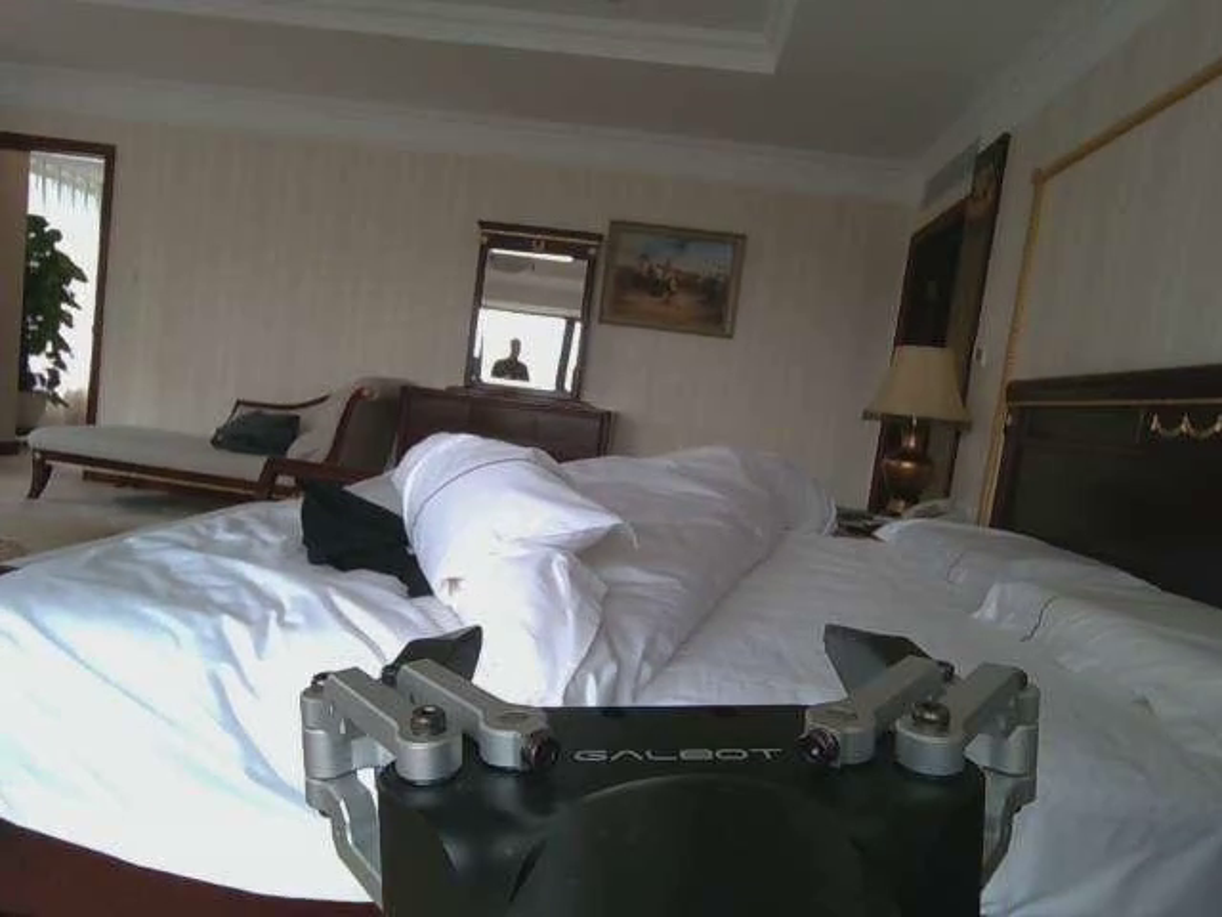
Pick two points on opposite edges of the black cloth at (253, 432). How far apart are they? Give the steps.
Physical span: about 42.1 cm
Opposite edges: (217, 430), (297, 435)
Span in pixels = sqrt((297 - 217)^2 + (435 - 430)^2) = 80 px
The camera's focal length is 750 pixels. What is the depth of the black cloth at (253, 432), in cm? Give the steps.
Distance = focal length * physical span / span in pixels = 750 * 42.1 / 80 = 394.7 cm
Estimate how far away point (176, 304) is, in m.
4.592
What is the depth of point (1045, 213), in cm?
270.4
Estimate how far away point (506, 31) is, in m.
3.372
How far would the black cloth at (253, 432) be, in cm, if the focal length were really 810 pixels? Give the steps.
Distance = focal length * physical span / span in pixels = 810 * 42.1 / 80 = 426.3 cm
